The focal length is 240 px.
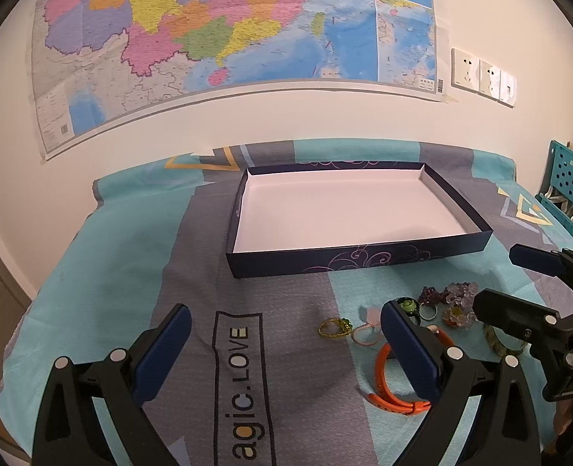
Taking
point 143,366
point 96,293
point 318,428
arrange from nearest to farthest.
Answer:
1. point 143,366
2. point 318,428
3. point 96,293

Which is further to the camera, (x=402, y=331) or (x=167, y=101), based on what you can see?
(x=167, y=101)

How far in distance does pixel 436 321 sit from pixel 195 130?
0.445 metres

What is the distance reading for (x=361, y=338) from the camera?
0.160 m

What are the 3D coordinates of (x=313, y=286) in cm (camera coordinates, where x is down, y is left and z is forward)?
(4.7, -2.4, 20.4)

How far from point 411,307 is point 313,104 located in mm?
349

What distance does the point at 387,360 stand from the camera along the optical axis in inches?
5.62

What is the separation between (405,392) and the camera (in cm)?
12.0

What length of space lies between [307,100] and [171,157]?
269 millimetres

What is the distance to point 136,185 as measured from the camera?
392mm

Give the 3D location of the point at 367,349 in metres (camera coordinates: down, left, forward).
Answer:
(0.086, -0.061, 0.152)

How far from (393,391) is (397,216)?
0.211 m

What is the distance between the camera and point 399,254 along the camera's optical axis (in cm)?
20.4

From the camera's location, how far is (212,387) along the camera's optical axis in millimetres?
133

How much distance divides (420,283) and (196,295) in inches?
8.27

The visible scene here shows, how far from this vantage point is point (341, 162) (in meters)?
0.340

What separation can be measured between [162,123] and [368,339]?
0.451 m

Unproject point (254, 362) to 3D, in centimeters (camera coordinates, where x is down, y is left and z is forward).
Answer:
(9.3, 2.3, 15.0)

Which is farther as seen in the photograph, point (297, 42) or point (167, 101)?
point (167, 101)

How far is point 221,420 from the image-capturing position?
114mm

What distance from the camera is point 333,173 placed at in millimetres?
346

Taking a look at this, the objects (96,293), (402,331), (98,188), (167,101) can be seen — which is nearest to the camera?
(402,331)
